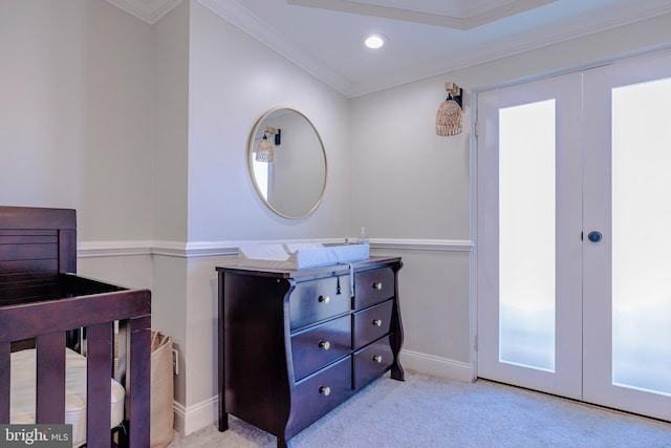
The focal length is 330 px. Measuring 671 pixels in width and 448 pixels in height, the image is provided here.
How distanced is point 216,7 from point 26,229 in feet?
4.78

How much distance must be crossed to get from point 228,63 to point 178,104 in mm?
382

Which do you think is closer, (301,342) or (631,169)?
(301,342)

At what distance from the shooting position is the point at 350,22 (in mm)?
2047

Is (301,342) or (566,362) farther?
(566,362)

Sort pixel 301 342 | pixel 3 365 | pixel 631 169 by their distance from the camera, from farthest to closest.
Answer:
pixel 631 169
pixel 301 342
pixel 3 365

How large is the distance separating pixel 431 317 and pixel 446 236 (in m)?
0.63

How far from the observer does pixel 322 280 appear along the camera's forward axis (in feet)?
5.74

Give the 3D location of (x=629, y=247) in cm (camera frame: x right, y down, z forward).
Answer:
(170, 13, 192)

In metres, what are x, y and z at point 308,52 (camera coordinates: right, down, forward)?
(-0.19, -1.23, 2.40)

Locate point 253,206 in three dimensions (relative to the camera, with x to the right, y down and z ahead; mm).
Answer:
(-516, -112, 2084)

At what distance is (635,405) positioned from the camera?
189 cm

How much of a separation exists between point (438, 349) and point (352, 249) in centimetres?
112

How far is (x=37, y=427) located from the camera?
0.83m

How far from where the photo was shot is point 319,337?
1722 millimetres

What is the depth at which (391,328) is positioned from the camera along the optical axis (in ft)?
7.76

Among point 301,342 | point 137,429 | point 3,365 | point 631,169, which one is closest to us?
point 3,365

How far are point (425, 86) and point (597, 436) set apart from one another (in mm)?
2408

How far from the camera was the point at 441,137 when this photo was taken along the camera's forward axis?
2477mm

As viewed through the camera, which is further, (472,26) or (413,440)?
(472,26)

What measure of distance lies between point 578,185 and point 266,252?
1.96 meters

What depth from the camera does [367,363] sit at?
2092 mm

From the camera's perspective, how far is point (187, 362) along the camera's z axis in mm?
1748
